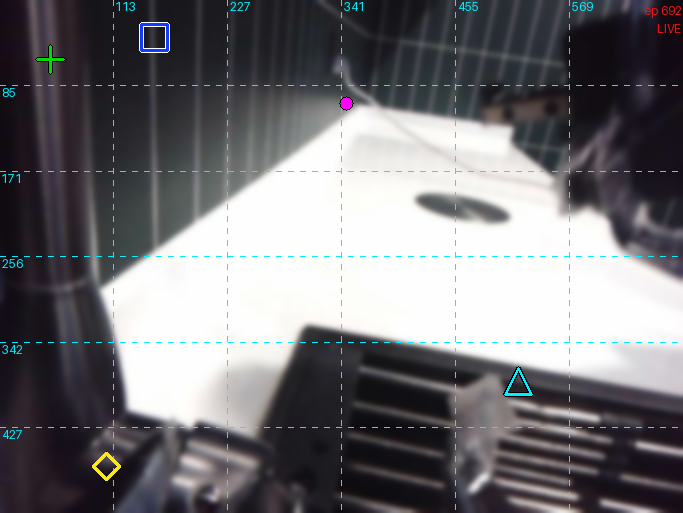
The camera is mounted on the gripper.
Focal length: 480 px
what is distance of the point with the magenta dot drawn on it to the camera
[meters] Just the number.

1.387

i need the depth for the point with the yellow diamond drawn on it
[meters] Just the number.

0.155

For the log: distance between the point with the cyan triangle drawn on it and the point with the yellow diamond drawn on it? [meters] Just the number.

0.312

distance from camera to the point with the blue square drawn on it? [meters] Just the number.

0.329

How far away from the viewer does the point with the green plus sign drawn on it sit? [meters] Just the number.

0.122

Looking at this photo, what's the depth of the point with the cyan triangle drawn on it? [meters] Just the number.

0.383

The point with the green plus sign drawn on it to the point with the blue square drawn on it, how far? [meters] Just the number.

0.235

